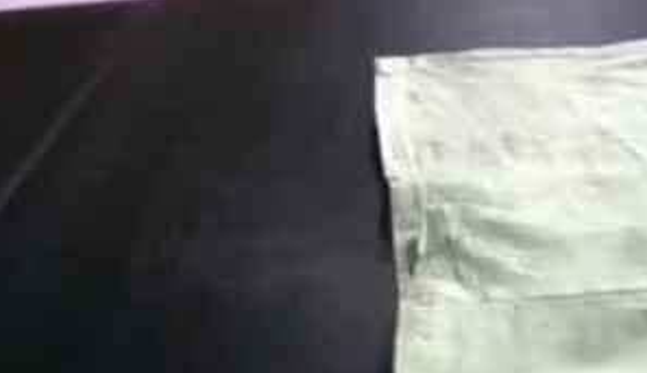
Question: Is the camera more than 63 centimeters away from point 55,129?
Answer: no

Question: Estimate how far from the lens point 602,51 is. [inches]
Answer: 18.5 inches

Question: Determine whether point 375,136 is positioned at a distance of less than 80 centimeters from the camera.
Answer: yes

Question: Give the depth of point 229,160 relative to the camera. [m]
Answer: 0.415 meters

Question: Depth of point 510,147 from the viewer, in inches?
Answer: 14.8 inches

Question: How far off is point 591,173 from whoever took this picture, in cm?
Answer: 34.5 centimeters

